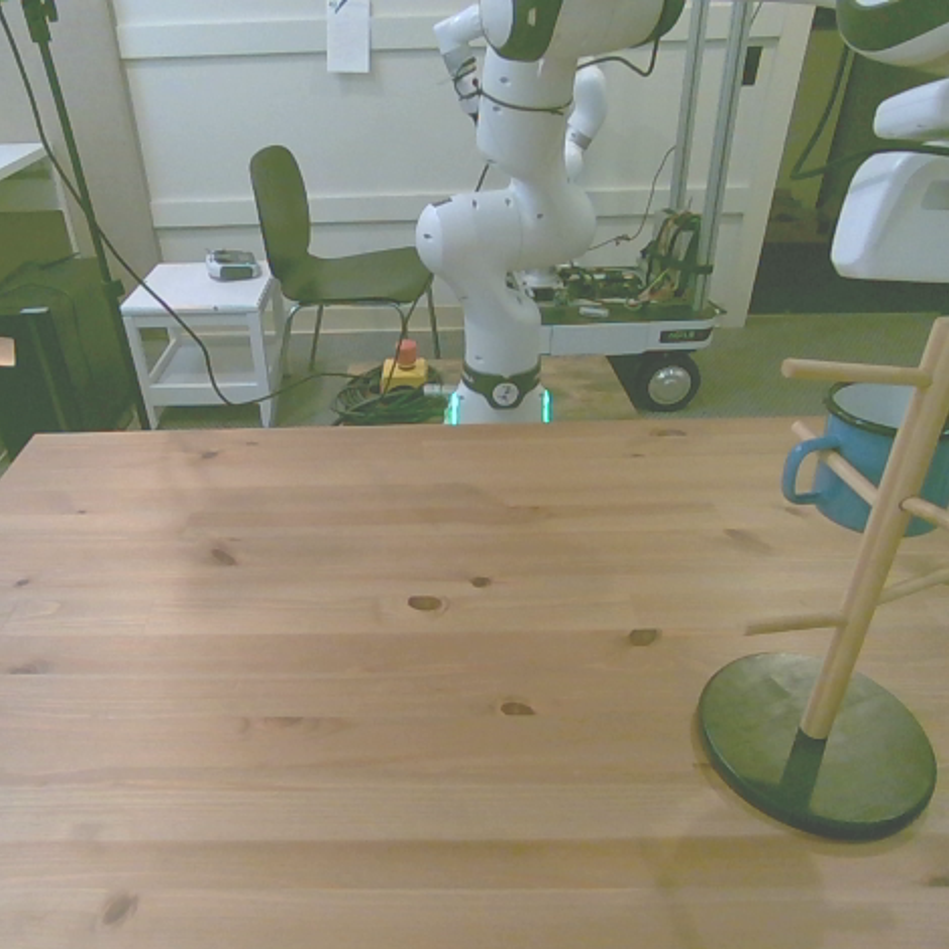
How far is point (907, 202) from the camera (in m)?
0.435
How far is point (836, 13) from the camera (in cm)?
49.8
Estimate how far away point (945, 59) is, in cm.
48.6
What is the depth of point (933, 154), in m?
0.422
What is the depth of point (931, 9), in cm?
44.2
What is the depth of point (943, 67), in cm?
49.7
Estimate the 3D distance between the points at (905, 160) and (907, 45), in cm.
10.5
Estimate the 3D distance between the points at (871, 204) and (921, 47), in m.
0.123
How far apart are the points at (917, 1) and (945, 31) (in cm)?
2.7
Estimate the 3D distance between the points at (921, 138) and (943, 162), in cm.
2.1
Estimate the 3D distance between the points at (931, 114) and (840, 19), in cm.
12.9
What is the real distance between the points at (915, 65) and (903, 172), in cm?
13.1
